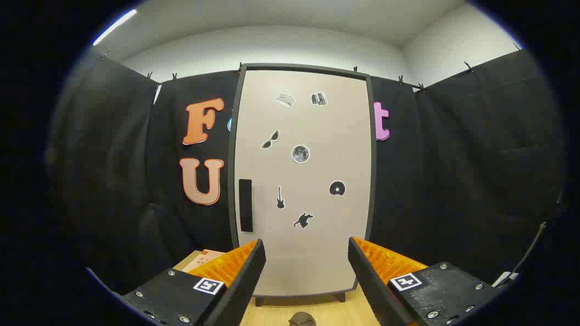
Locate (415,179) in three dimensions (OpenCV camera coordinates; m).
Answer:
(0.812, 0.119, 0.959)

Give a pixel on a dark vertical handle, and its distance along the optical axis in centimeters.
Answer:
(246,204), 38.0 centimeters

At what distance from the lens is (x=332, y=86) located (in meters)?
0.428

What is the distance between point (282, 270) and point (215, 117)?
0.955m

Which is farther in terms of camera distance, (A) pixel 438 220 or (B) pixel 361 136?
(A) pixel 438 220

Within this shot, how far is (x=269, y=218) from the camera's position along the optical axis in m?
0.394

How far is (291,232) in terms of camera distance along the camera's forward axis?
39.3 centimetres

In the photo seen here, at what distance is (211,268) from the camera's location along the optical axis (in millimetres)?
90

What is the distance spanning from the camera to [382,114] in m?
1.014

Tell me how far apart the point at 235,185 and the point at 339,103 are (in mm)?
346

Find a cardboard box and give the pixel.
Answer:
(201, 261)

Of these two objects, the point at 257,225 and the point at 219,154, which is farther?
the point at 219,154

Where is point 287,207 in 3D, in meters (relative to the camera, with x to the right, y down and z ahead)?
(-0.007, 0.118, 0.402)

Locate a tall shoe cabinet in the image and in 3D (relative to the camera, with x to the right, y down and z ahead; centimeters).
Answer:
[303, 182], at (3.1, 5.1, 41.3)

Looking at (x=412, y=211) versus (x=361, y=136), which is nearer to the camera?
(x=361, y=136)

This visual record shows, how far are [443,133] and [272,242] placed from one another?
126.9 cm

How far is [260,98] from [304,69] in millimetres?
152

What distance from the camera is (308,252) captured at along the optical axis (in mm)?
388

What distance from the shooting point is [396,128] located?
1.005 metres

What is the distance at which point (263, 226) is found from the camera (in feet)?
1.279
